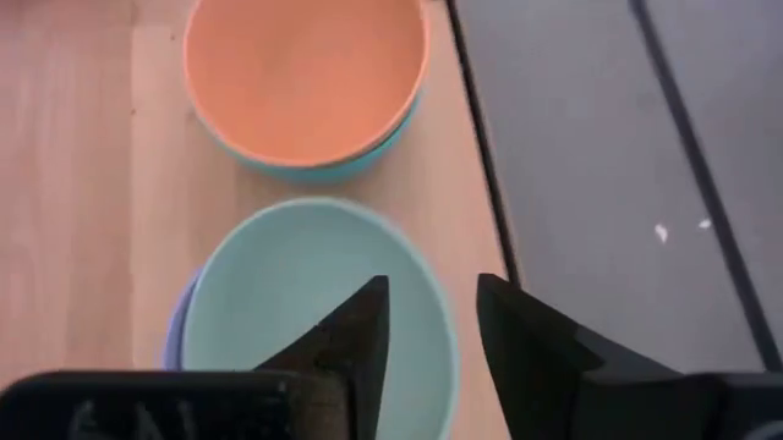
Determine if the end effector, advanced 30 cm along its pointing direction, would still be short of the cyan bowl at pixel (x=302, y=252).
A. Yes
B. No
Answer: B. No
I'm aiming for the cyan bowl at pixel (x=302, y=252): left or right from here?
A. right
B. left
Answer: B. left
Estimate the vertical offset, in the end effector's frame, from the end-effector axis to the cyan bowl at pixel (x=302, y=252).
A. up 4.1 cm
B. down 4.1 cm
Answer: B. down 4.1 cm
